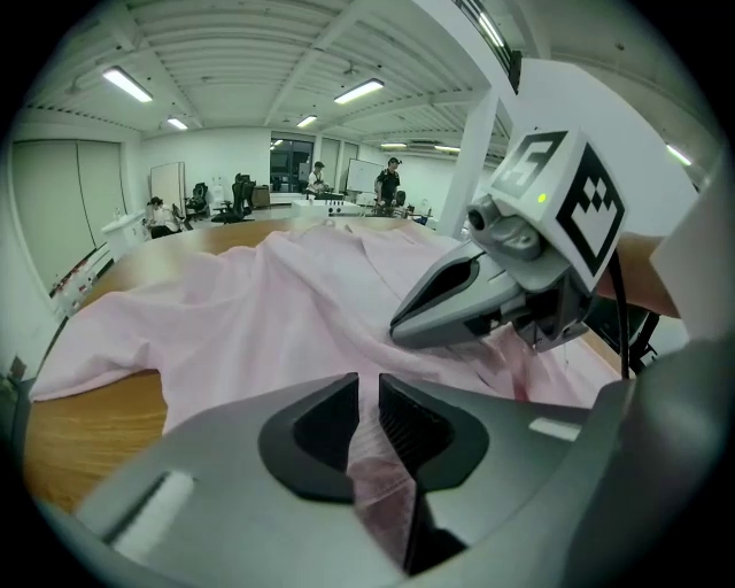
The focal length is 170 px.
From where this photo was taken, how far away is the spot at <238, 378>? The depth is 10.4 centimeters.
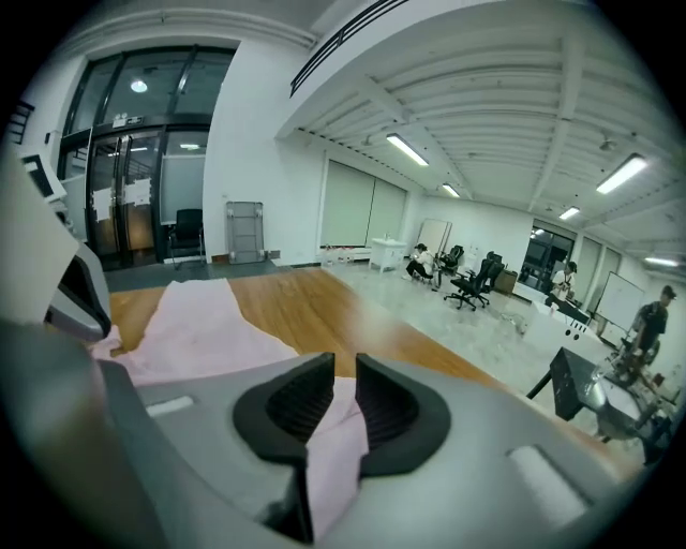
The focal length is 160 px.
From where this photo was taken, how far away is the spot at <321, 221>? The depth is 357.1 centimeters.
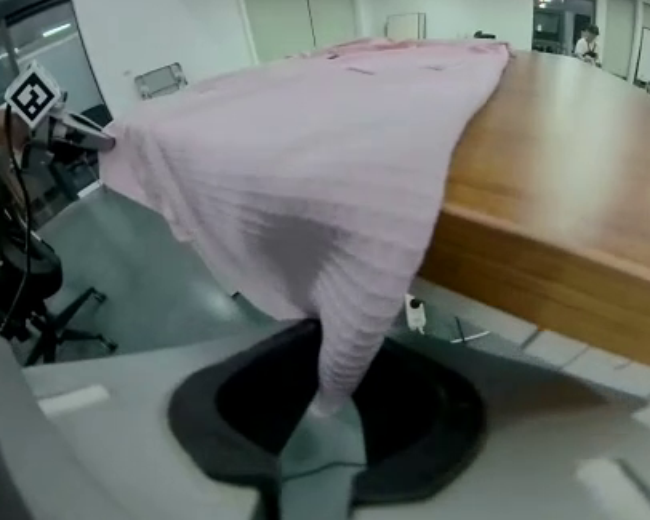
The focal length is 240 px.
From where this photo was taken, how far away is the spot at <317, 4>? The depth is 324.5 centimeters.
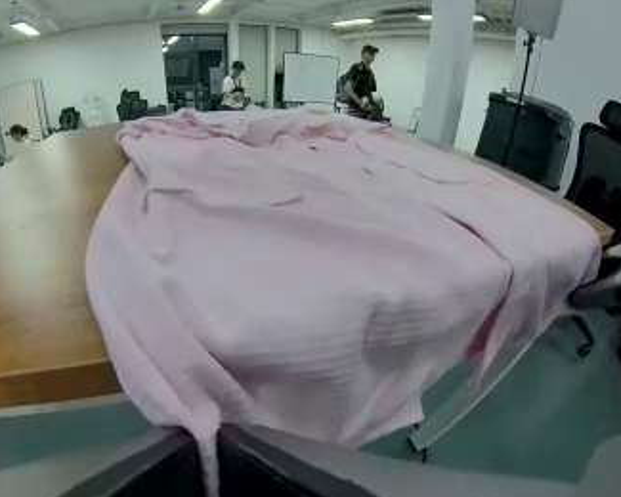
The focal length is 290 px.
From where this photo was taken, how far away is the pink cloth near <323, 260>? The depth is 16.6 centimeters.
